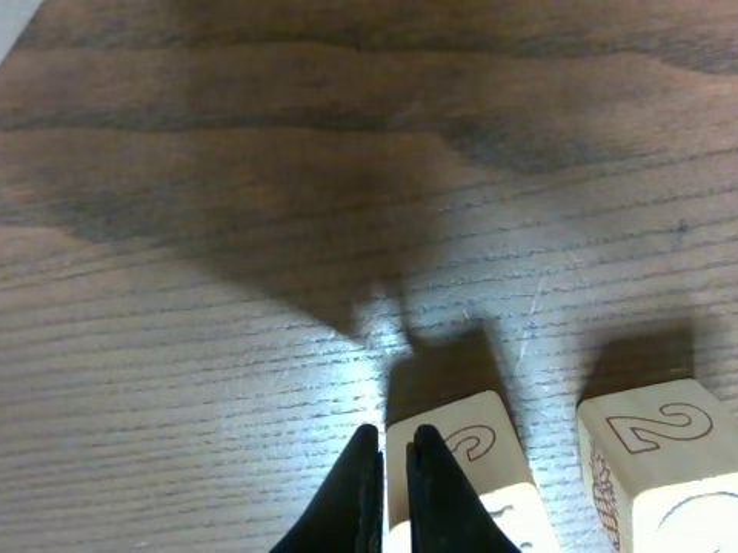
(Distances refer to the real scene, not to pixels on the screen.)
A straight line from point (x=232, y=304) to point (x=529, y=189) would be 6.8 centimetres long.
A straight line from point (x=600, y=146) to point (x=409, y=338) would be 5.7 centimetres long.
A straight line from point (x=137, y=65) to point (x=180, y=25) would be 1.1 centimetres long.
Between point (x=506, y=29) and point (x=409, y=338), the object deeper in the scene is point (x=409, y=338).
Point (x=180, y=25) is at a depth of 9.2 centimetres.
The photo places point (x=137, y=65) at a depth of 9.4 centimetres.
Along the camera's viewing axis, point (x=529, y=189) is 10.2 centimetres out.
